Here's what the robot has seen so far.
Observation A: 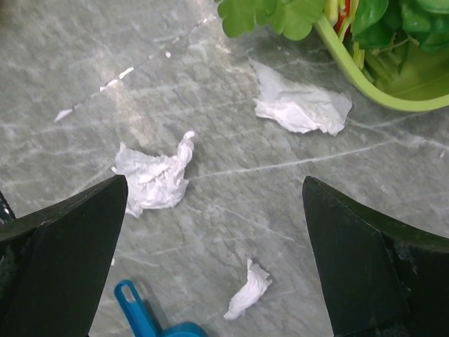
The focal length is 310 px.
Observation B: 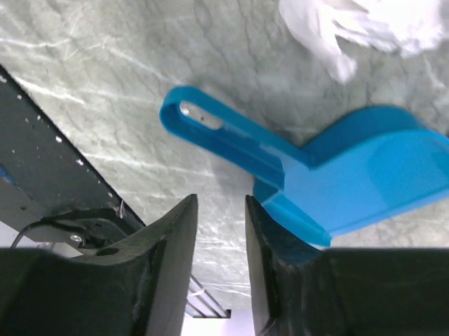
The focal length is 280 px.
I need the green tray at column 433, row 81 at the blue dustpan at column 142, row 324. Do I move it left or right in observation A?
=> left
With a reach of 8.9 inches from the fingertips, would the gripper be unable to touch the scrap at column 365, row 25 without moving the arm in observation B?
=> no
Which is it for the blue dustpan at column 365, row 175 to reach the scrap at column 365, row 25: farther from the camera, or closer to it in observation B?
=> closer
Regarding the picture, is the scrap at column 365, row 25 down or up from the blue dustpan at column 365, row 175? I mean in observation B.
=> up
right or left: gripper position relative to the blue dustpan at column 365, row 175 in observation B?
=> left
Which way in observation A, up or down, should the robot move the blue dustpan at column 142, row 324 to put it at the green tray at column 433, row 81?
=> up
